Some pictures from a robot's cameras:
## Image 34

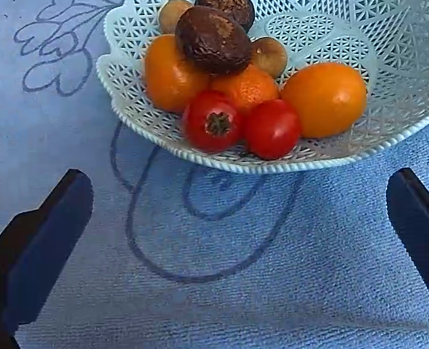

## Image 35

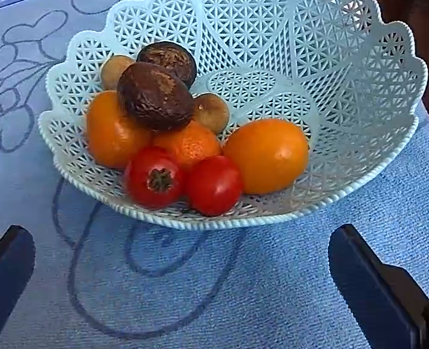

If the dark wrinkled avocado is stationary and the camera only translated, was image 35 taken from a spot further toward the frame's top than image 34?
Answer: yes
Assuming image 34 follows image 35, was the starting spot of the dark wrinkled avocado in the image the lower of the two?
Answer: yes
